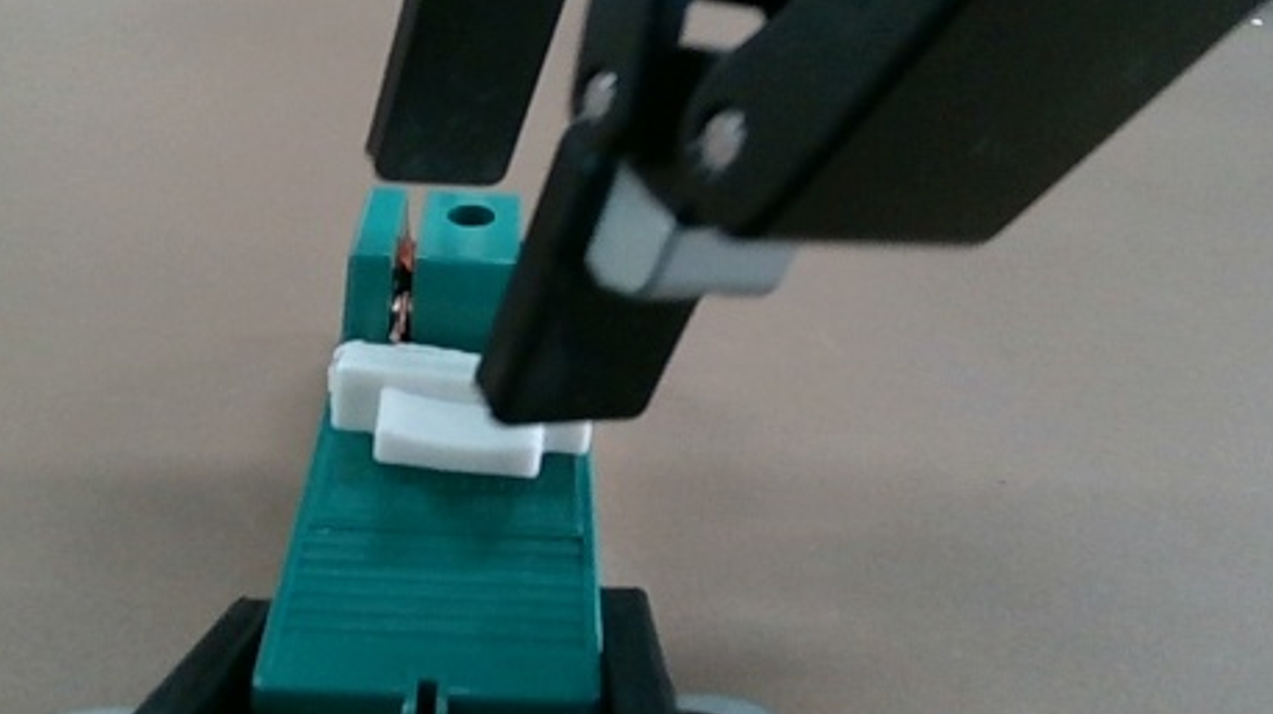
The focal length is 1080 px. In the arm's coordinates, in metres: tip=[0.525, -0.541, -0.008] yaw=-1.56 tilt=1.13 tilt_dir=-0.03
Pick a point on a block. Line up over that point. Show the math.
Block: pixel (443, 568)
Spot straight below the gripper: (435, 649)
Gap right in the picture ≈ 0.000 m
Gap up in the picture ≈ -0.012 m, ignoring height (the point only appears above the landing spot because of the viewpoint)
Picture right, in the arm's axes = (cos(yaw), sin(yaw)) = (cos(-1.56), sin(-1.56)) = (0.011, -1.000)
Picture up, in the arm's axes = (-sin(yaw), cos(yaw)) = (1.000, 0.011)
Move = gap right · picture right + gap up · picture up = 0.000 · (0.011, -1.000) + (-0.012) · (1.000, 0.011) = (-0.012, 0.000) m
New position = tip + move = (0.525, -0.541) + (-0.012, 0.000) = (0.513, -0.541) m
Distance to move = √((-0.012)² + 0.000²) = 0.012 m
Lined up before the move (within 0.02 m)? 0.012 < 0.02, so yes
